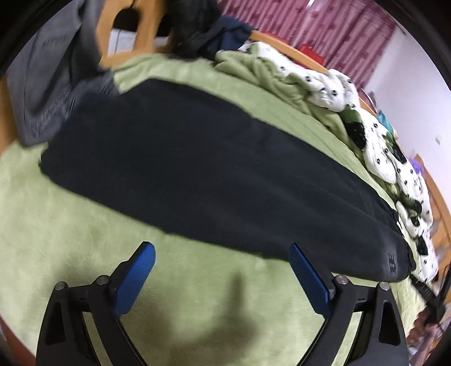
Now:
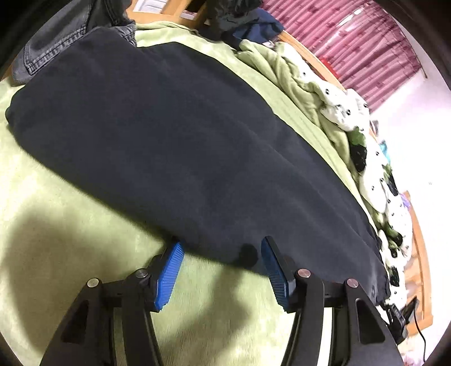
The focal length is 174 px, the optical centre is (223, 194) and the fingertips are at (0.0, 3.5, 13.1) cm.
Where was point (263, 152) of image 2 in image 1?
[245, 159]
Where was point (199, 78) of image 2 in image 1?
[179, 104]
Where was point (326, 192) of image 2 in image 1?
[323, 179]
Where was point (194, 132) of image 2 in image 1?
[179, 155]
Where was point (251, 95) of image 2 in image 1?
[227, 109]
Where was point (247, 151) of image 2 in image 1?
[229, 162]
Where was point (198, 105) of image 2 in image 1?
[178, 131]
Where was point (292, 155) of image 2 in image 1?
[278, 153]
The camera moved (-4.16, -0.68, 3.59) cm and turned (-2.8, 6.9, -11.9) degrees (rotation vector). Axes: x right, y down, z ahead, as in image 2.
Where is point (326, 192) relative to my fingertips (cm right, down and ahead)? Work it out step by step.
Match in image 1: (323, 179)
Lens distortion: too large to triangulate
Estimated depth: about 30.0 cm
Right of the camera: about 20.5 cm
Down from the camera: about -0.5 cm
From the fingertips = (right, down, depth) - fingertips = (20.5, -0.5, 30.0) - (0.0, 3.5, 13.1) = (20.5, -4.0, 16.9) cm
Between the fingers? no
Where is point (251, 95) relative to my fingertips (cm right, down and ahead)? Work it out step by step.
Match in image 1: (227, 109)
Lens distortion: significant, but it mostly cancels in the depth
Corrected for the turn = (227, 109) rotated by (2.8, -6.9, 11.9) degrees = (225, 99)
Shift in x = 225 - 251 = -26 px
Pixels from centre = 225 - 223 = 2 px
Depth = (focal length * move right - pixels from centre * move ahead) / shift = (174 * (-4.16) - 2 * 3.59) / (-26) = (-723.84 - 7.18) / (-26) = -731.02 / (-26) = 28.1 cm
Right of the camera: about 5.2 cm
Down from the camera: about -18.4 cm
From the fingertips = (right, down, depth) - fingertips = (5.2, -18.4, 28.1) - (0.0, 3.5, 13.1) = (5.2, -21.9, 15.0) cm
Between the fingers? no
